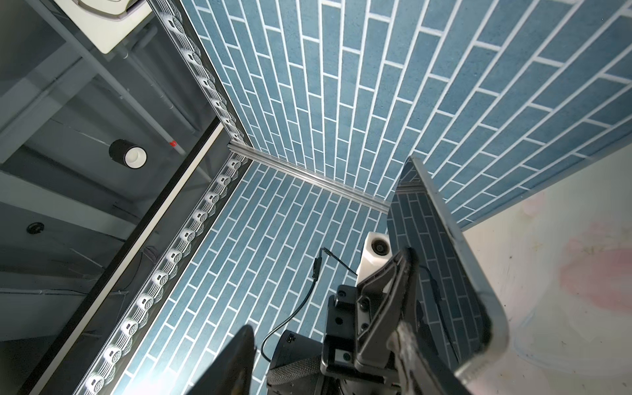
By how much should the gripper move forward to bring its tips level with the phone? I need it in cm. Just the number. 0.8
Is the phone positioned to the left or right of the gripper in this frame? right
